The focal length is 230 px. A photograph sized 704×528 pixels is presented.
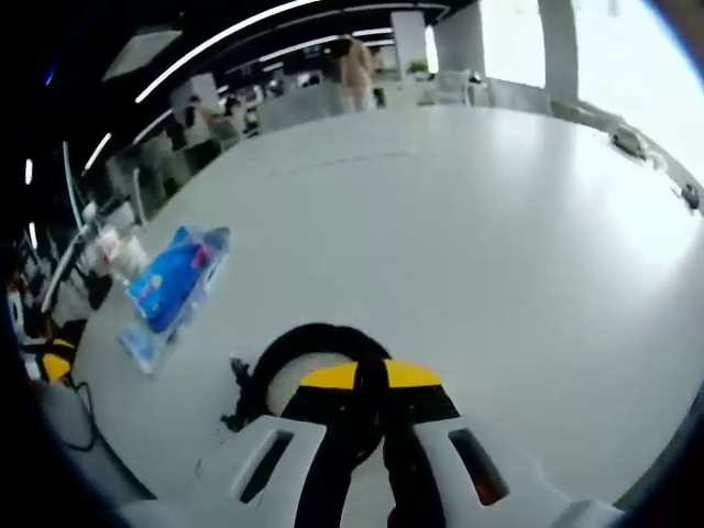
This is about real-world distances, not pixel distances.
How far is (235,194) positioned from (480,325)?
18.61 inches

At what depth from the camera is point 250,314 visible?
0.20m

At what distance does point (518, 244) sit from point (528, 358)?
12.3 cm

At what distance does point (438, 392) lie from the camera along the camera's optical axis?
0.248 ft

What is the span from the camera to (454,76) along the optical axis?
2.17m

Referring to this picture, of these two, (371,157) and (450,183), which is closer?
(450,183)

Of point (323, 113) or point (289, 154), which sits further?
point (323, 113)

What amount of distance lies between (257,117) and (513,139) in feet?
3.64

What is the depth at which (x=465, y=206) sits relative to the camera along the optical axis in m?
0.26

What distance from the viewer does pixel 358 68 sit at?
1901mm

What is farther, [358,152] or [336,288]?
[358,152]

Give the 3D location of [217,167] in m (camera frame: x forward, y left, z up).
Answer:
(0.660, 0.508, 0.318)

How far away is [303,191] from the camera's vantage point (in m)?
0.35

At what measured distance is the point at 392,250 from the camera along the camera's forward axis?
0.744ft

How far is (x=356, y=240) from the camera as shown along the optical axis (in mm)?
246

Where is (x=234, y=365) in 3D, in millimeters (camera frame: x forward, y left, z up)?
(154, 103, -87)

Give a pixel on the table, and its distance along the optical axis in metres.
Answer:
(495, 242), 0.210 metres

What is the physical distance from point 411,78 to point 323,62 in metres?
1.27
